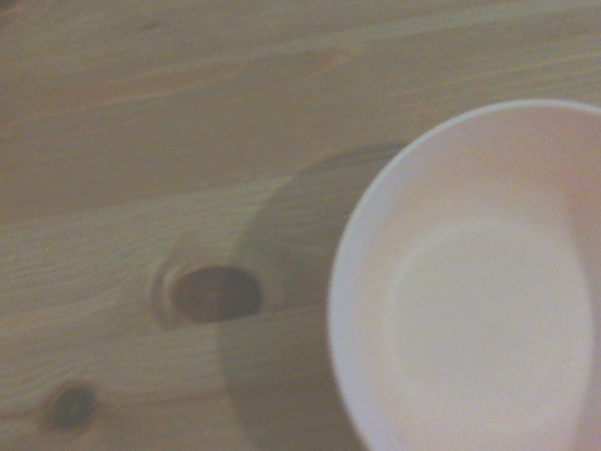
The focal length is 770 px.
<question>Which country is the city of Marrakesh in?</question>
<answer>Marrakesh is in Morocco.</answer>
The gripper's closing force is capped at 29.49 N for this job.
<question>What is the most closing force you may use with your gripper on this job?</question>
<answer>You may use a closing force of up to 29.49 N.</answer>
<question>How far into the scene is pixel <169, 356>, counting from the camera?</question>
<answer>approx. 26.1 cm</answer>
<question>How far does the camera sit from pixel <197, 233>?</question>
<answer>approx. 27.0 cm</answer>
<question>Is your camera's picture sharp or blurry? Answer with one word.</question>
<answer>Blurry</answer>
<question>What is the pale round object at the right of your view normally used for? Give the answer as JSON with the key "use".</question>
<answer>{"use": "holding food or other small items"}</answer>
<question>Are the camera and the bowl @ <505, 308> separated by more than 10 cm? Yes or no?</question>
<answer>yes</answer>
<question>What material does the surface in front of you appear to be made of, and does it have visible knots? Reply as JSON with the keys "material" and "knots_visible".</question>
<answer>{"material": "wood", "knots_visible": true}</answer>
